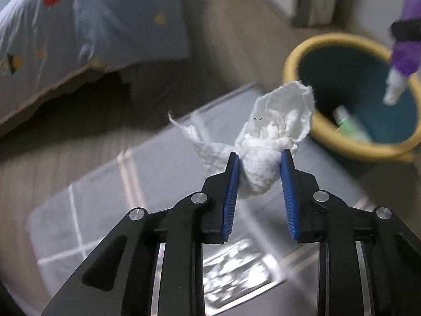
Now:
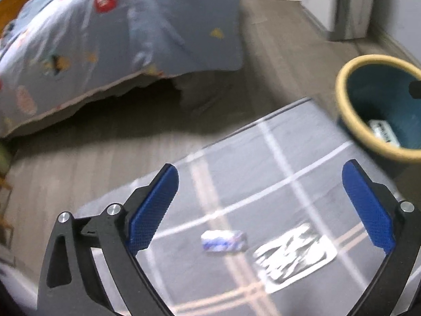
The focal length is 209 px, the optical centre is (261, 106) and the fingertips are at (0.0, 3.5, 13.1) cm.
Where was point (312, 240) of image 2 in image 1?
[253, 259]
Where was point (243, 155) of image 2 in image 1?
[173, 154]
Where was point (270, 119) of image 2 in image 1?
[207, 110]
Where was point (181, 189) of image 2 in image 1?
[110, 194]
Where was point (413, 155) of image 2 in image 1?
[381, 151]
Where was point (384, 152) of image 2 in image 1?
[343, 146]
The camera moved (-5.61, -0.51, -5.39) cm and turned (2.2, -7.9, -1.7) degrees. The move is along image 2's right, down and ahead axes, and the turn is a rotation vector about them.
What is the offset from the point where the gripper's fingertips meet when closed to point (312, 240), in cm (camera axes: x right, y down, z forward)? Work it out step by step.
In image 1: (253, 259)
Lens distortion: too large to triangulate
Depth ≈ 22.8 cm
Right of the camera ≈ 6.7 cm
Down from the camera ≈ 17.6 cm
From the fingertips = (right, down, depth) − fingertips = (6.7, 17.6, 22.8) − (0.0, 3.5, 13.1) = (6.7, 14.1, 9.7) cm
Between the fingers? no
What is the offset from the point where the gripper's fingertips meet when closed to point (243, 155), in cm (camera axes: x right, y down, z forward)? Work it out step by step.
In image 1: (173, 154)
Lens distortion: too large to triangulate
Depth ≈ 32.2 cm
Right of the camera ≈ -2.9 cm
Down from the camera ≈ 7.7 cm
From the fingertips = (right, down, depth) − fingertips = (-2.9, 7.7, 32.2) − (0.0, 3.5, 13.1) = (-2.9, 4.2, 19.1) cm
Between the fingers? no
